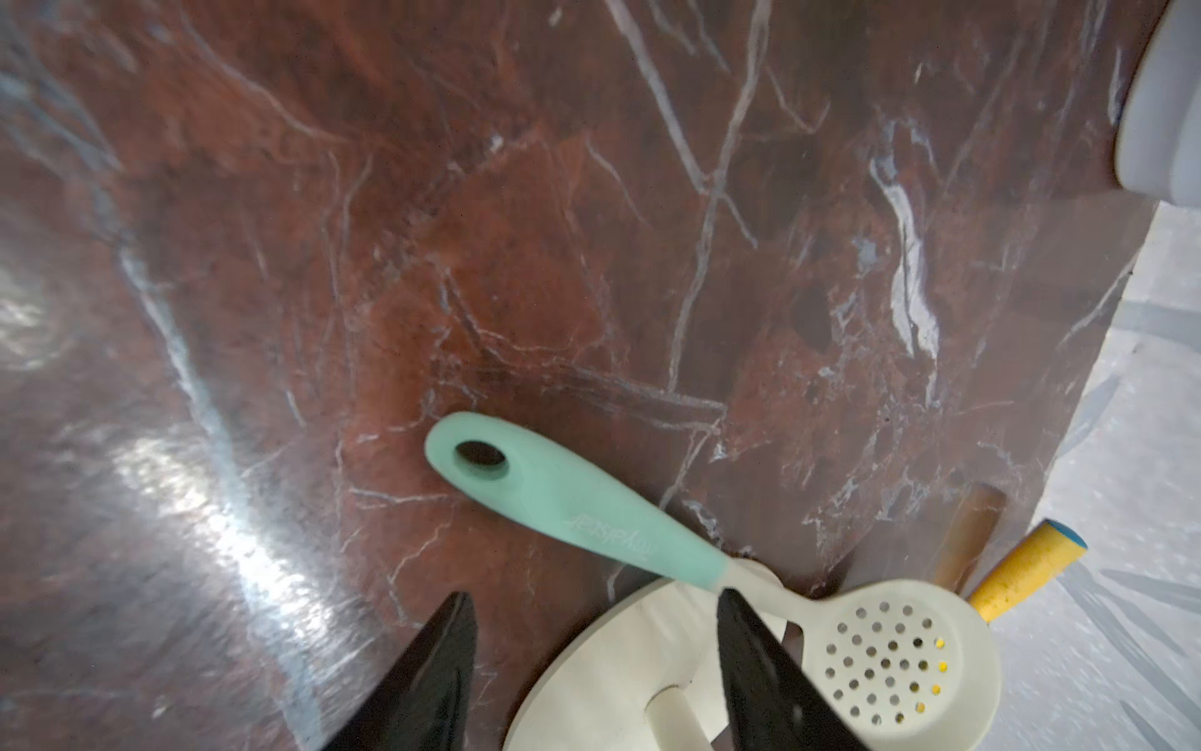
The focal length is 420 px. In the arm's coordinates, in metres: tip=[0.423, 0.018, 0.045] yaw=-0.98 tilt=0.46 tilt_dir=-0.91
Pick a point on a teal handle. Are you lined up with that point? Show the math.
Teal handle: pixel (552, 491)
Spot straight below the gripper: (559, 534)
Error right in the picture ≈ -0.002 m
Error up in the picture ≈ 0.015 m
Picture right, in the arm's axes = (cos(yaw), sin(yaw)) = (cos(-0.98), sin(-0.98)) = (0.557, -0.830)
Picture up, in the arm's axes = (-sin(yaw), cos(yaw)) = (0.830, 0.557)
Move = error right × picture right + error up × picture up = -0.002 × (0.557, -0.830) + 0.015 × (0.830, 0.557) = (0.011, 0.010) m
Goal = tip + move = (0.423, 0.018) + (0.011, 0.010) = (0.434, 0.028) m
Distance to move = √(0.011² + 0.010²) = 0.015 m
Lined up (within 0.02 m)? 0.015 < 0.02, so yes
